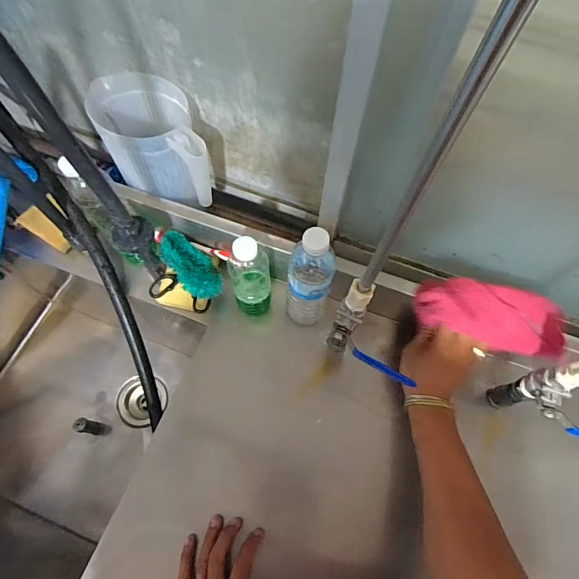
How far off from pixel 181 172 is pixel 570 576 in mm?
746

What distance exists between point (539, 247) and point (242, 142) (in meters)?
0.442

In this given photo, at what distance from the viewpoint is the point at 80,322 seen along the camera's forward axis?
3.331 ft

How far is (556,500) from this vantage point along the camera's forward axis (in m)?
0.522

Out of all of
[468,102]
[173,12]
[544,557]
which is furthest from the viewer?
[544,557]

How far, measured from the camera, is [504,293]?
1.654 ft

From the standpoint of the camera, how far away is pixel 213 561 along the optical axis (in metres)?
0.465

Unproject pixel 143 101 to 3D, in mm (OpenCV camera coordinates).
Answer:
(-225, -289, 590)

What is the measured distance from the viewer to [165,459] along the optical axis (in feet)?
1.826

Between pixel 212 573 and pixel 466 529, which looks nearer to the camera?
pixel 466 529

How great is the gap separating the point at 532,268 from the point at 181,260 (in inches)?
19.78

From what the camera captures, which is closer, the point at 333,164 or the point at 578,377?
the point at 578,377

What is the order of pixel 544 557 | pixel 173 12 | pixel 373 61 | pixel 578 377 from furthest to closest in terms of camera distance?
pixel 544 557 → pixel 173 12 → pixel 578 377 → pixel 373 61

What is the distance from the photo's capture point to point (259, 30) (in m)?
0.434

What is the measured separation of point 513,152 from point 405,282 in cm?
26.9

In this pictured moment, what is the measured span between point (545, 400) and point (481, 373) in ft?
0.429

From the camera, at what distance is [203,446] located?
1.960 feet

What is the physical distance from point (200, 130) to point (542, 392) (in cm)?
59.0

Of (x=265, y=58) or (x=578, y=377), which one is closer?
(x=578, y=377)

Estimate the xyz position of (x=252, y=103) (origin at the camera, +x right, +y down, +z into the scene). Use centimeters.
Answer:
(-5.1, -25.5, 52.6)

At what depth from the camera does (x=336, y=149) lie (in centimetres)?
47.0

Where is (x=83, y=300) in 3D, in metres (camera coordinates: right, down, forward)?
(-0.546, 0.030, 1.015)

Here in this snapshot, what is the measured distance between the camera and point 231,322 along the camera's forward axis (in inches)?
25.60
